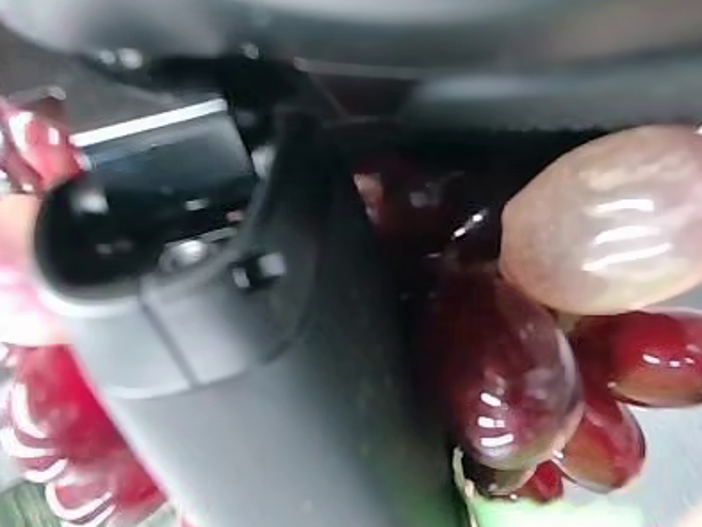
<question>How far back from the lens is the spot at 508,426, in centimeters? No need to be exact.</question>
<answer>7</answer>
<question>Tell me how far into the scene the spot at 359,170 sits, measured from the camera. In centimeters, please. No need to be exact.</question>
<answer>8</answer>
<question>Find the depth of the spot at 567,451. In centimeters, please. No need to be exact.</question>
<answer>10</answer>
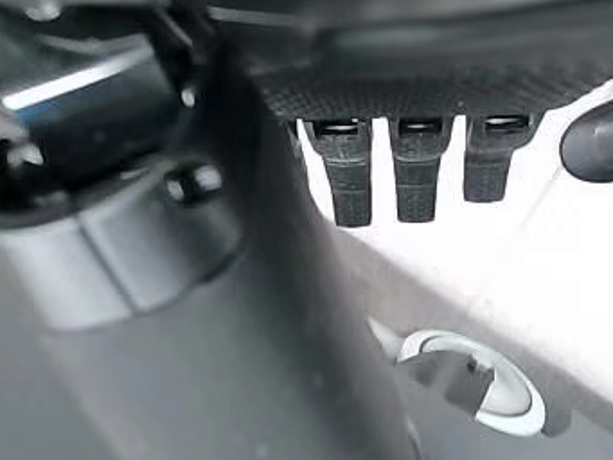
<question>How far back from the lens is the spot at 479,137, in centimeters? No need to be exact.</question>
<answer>13</answer>
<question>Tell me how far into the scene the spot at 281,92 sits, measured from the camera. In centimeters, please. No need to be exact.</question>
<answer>8</answer>
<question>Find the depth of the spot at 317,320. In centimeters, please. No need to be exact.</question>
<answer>7</answer>
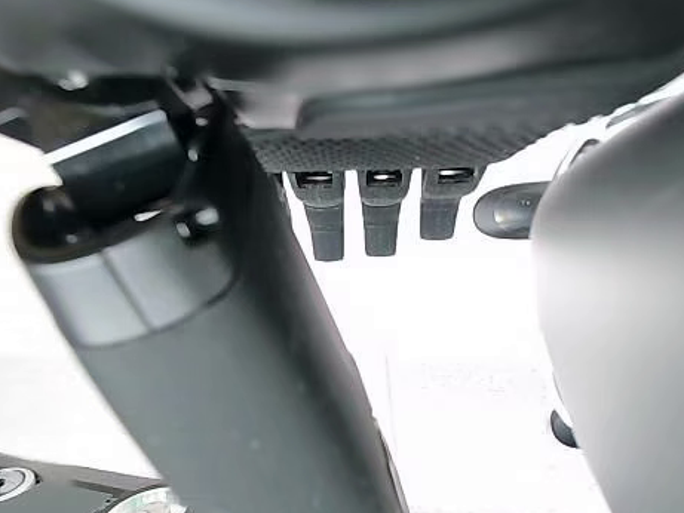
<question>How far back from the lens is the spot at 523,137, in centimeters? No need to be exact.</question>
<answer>7</answer>
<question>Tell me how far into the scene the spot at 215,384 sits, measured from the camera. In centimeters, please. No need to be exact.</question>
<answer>6</answer>
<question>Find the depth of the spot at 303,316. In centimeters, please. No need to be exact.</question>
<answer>7</answer>
